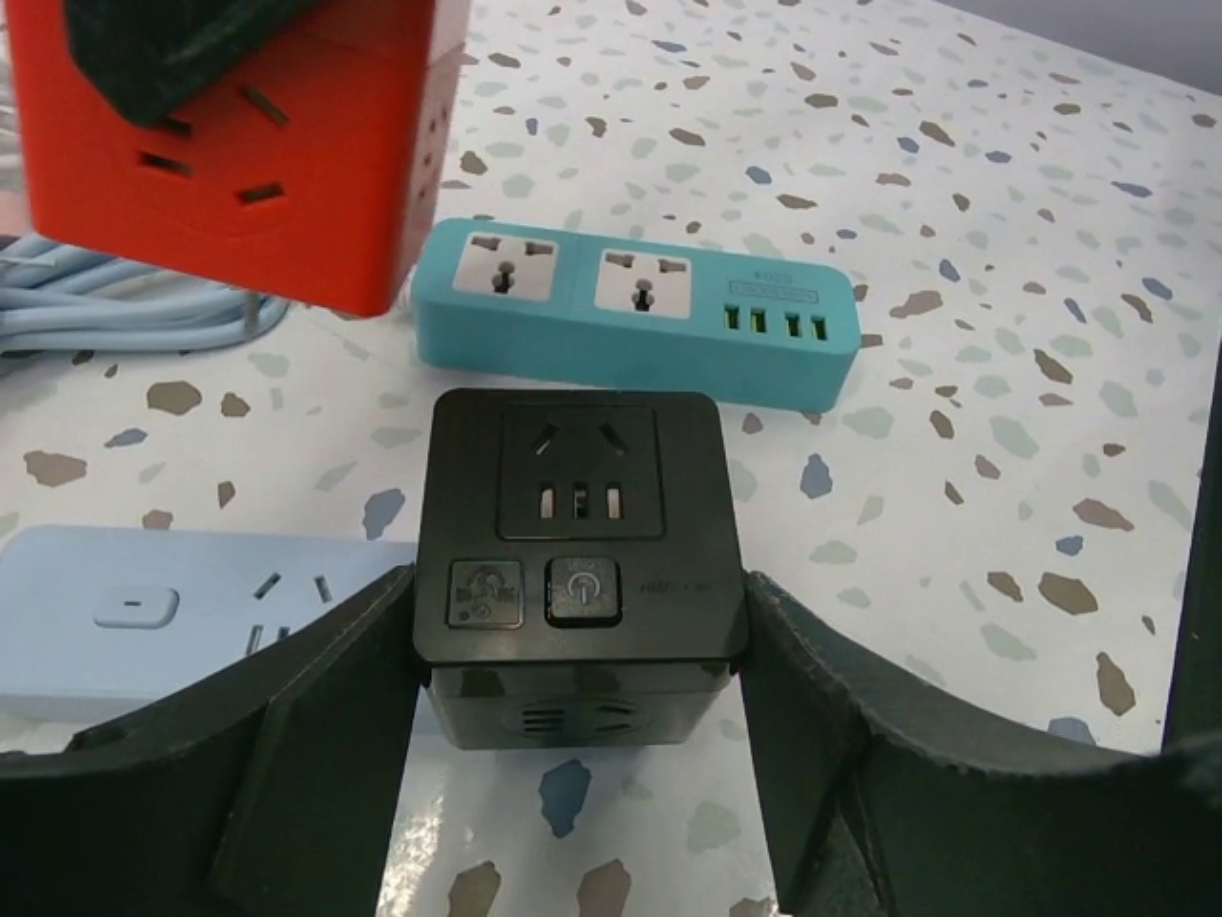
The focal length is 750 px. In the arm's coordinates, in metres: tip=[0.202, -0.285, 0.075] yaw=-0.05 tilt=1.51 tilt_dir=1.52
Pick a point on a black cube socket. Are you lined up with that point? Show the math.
Black cube socket: pixel (579, 554)
Going straight down, the gripper lands at: (582, 587)
Error right in the picture ≈ -0.001 m
Error up in the picture ≈ -0.002 m
Picture right, in the arm's axes = (cos(yaw), sin(yaw)) = (cos(-0.05), sin(-0.05)) = (0.999, -0.050)
Picture up, in the arm's axes = (-sin(yaw), cos(yaw)) = (0.050, 0.999)
Move = error right × picture right + error up × picture up = -0.001 × (0.999, -0.050) + (-0.002) × (0.050, 0.999) = (-0.001, -0.002) m
Target = tip + move = (0.202, -0.285) + (-0.001, -0.002) = (0.201, -0.287) m
Length of the move = √((-0.001)² + (-0.002)²) = 0.002 m
Lined up (within 0.02 m)? 0.002 < 0.02, so yes
